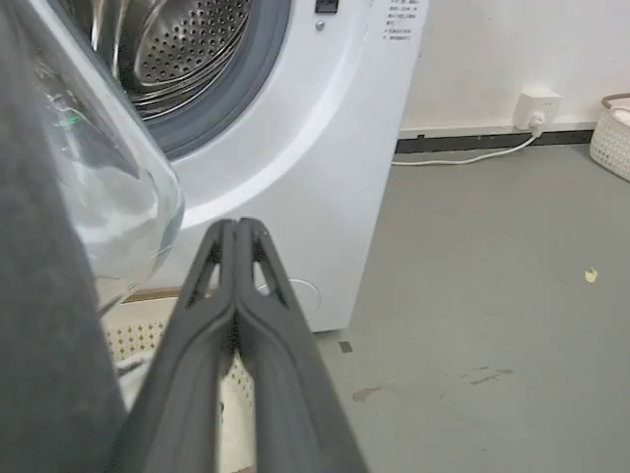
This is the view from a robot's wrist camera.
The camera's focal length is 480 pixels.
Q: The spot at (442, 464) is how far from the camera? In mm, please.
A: 619mm
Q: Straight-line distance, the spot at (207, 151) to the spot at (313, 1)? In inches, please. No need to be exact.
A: 7in
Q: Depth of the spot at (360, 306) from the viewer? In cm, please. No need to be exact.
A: 81cm
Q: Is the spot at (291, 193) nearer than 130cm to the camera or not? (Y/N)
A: Y
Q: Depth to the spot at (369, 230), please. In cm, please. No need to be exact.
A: 61cm
